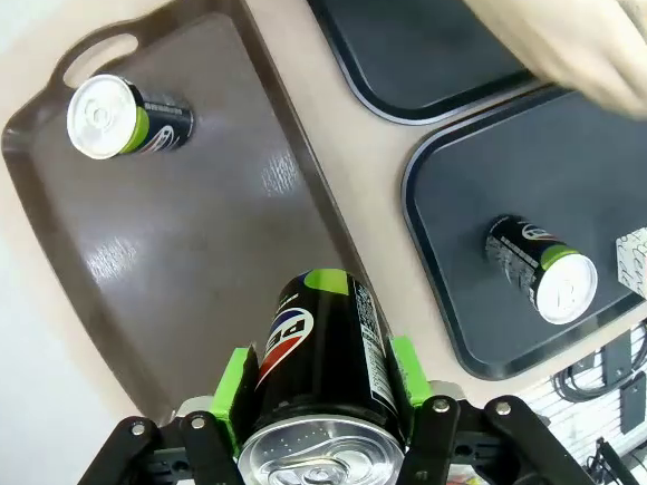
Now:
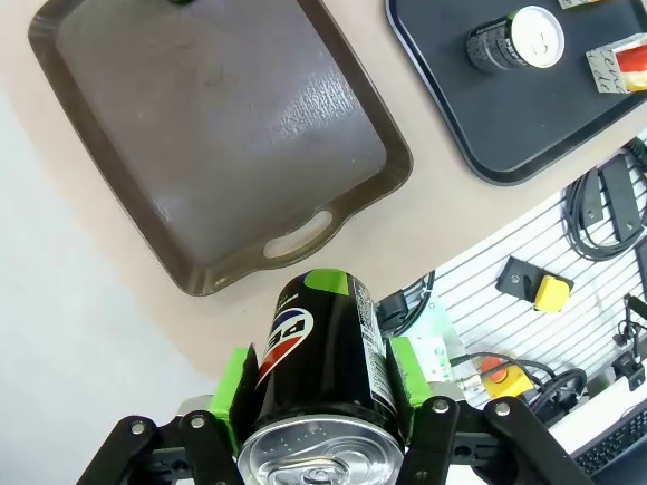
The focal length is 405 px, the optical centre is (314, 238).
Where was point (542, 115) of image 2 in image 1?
hidden
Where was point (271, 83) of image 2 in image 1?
[260, 260]
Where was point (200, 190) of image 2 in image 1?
[178, 348]
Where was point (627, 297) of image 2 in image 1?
[600, 441]
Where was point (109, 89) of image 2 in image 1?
[86, 228]
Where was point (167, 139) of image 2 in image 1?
[146, 295]
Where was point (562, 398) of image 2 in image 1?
out of view
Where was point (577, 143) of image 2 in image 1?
[579, 338]
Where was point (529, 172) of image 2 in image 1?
[519, 368]
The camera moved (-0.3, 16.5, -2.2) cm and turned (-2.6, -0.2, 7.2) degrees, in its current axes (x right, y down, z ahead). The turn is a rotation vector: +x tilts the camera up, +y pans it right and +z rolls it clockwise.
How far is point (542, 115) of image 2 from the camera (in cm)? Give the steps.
Same point in image 1: hidden, so can't triangulate
Estimated depth ≈ 39.1 cm
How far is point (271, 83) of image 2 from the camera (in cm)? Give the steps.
Same point in image 1: (260, 260)
Lens distortion: too large to triangulate
Estimated depth ≈ 38.5 cm
